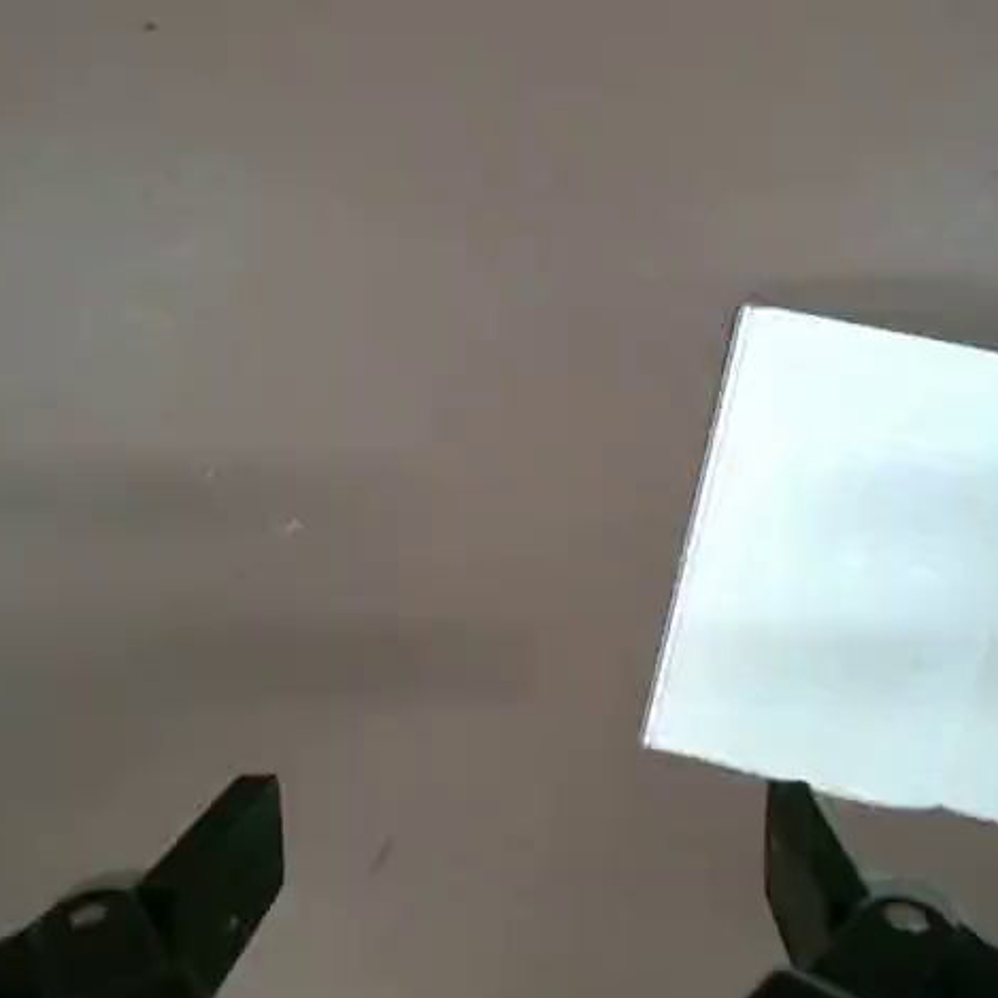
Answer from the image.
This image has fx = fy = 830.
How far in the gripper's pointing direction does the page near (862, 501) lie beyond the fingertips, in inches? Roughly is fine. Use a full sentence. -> Along the gripper's pointing direction, the page near (862, 501) lies ahead of the fingertips by 9 in.
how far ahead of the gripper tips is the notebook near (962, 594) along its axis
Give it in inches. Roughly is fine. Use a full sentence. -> Depth-wise, along the approach, the notebook near (962, 594) lies in front of the fingers by 9 in.
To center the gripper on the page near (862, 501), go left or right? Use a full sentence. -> In the photo, the page near (862, 501) is found to the right of the gripper.
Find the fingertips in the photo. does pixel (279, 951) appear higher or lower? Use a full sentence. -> In the photo, pixel (279, 951) appears lower than the fingertips.
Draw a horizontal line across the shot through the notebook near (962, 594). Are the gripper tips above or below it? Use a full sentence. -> In the shot, the gripper tips are below the notebook near (962, 594).
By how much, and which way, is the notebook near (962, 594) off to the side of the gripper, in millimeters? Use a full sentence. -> The left/right gap between the gripper fingers and the notebook near (962, 594) measures 183 mm to the right.
